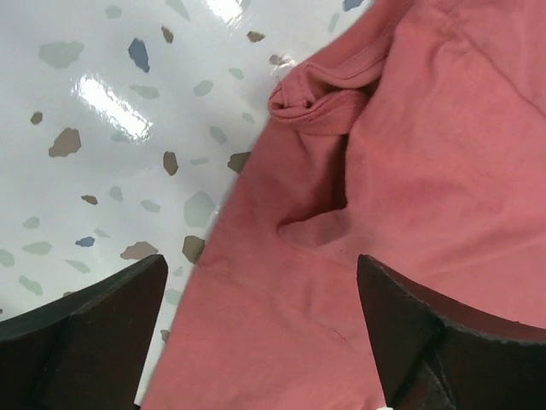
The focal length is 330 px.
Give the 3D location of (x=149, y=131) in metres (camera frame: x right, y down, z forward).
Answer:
(-0.071, -0.042, 0.184)

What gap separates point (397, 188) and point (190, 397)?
8.58 inches

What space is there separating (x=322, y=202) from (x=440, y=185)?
3.19 inches

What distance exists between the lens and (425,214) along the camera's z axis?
0.23 metres

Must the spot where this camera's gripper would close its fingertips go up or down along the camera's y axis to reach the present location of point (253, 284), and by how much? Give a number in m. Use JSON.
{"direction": "down", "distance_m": 0.028}

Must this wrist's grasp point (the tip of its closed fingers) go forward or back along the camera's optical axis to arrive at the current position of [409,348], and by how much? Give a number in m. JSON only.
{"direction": "back", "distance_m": 0.055}

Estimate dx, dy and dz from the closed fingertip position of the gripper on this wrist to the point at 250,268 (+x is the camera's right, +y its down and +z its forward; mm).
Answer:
(-11, 16, 75)

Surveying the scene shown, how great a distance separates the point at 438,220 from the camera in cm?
22.9

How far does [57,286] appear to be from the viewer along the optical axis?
20.7cm

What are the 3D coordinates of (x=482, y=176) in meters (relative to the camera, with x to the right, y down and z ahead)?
(0.138, -0.021, 0.223)

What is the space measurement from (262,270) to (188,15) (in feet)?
0.51

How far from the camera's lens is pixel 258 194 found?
205 mm

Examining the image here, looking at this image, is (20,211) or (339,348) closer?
(20,211)

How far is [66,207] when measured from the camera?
0.19 meters

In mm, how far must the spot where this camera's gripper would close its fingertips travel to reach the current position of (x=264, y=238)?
68

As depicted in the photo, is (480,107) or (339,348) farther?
(339,348)

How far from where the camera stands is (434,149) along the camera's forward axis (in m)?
0.21

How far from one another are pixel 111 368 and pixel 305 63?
156mm

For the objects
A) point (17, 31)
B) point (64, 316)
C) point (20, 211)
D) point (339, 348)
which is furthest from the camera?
point (339, 348)

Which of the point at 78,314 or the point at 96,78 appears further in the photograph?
the point at 96,78

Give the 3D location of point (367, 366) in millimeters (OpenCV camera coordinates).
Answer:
(73, 129, 270)

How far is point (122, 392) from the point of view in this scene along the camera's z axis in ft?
0.35

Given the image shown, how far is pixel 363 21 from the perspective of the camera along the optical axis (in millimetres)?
180

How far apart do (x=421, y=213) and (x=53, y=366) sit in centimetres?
21.3

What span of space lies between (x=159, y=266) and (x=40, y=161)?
0.340 ft

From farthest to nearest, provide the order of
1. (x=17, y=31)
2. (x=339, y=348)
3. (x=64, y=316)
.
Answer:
(x=339, y=348)
(x=17, y=31)
(x=64, y=316)

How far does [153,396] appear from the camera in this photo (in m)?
0.25
